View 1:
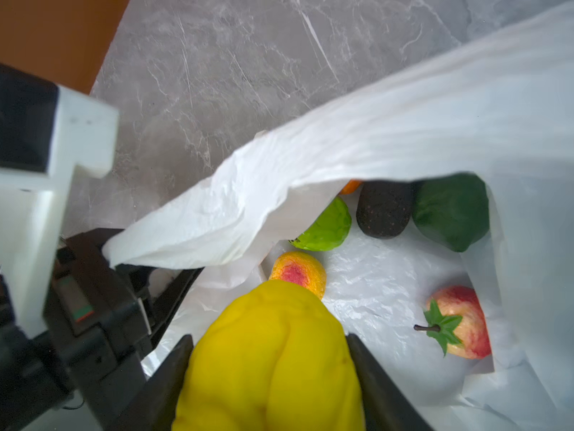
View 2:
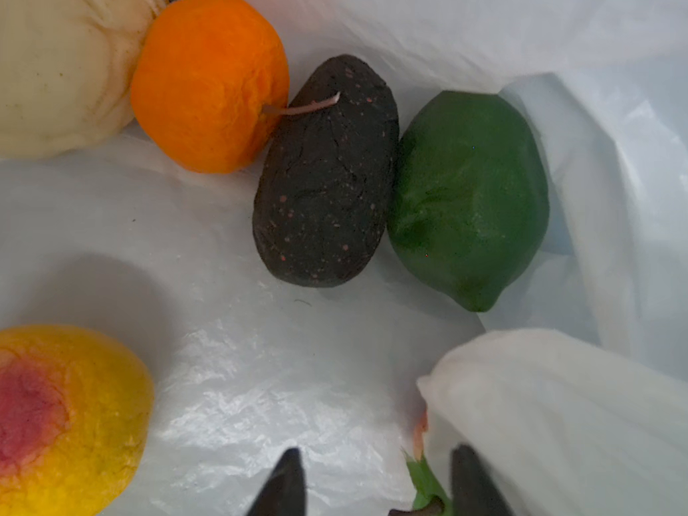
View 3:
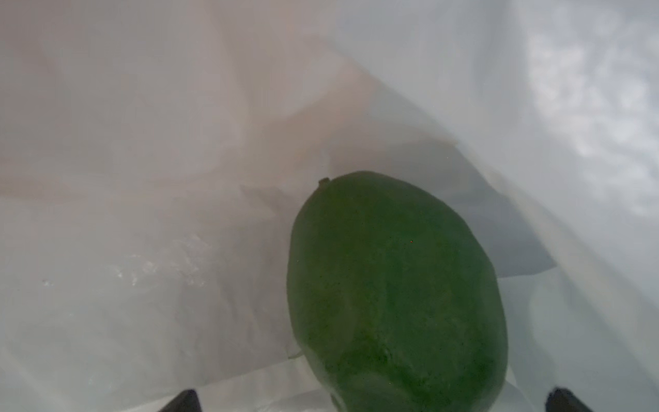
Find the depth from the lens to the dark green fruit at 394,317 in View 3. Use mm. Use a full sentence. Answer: The dark green fruit at 394,317 in View 3 has a depth from the camera of 96 mm.
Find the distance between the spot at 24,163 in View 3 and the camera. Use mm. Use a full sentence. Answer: The estimated depth of the spot at 24,163 in View 3 from the camera is 163 mm.
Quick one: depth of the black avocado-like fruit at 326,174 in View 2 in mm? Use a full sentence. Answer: The distance between the camera and the black avocado-like fruit at 326,174 in View 2 comes out to 157 mm.
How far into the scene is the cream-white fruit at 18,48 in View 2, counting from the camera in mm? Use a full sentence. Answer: The estimated depth of the cream-white fruit at 18,48 in View 2 from the camera is 139 mm.
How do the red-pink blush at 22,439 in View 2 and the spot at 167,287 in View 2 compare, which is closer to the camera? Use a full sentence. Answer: Comparing the red-pink blush at 22,439 in View 2 and the spot at 167,287 in View 2, the smaller distance from the camera belongs to the red-pink blush at 22,439 in View 2.
